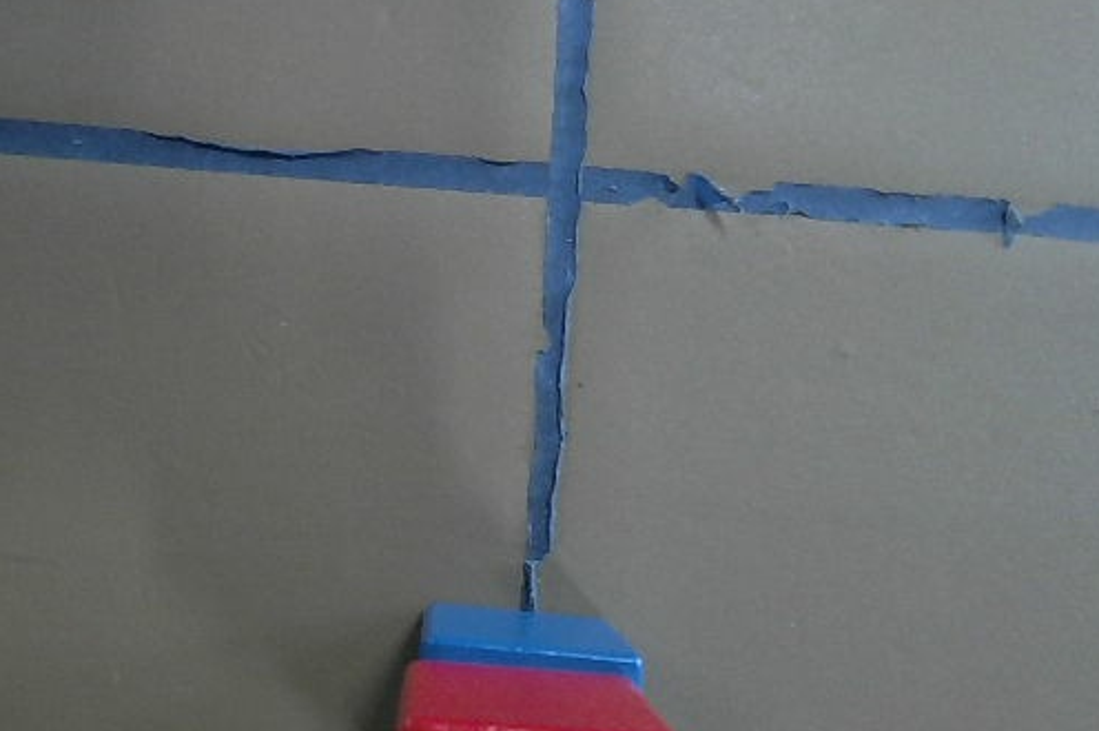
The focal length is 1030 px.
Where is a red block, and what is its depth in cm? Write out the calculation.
Location: (466, 714)
Edge pixels: (399, 712), (667, 725)
Span in pixels = sqrt((667 - 399)^2 + (725 - 712)^2) = 268 px
Actual span ≈ 5.1 cm
Depth = focal length * actual span / span in pixels = 1030 * 5.1 / 268 = 19.6 cm
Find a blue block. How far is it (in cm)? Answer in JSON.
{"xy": [461, 632], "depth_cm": 24.2}
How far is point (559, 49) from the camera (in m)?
0.290
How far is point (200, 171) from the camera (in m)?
0.285
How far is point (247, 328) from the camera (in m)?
0.282
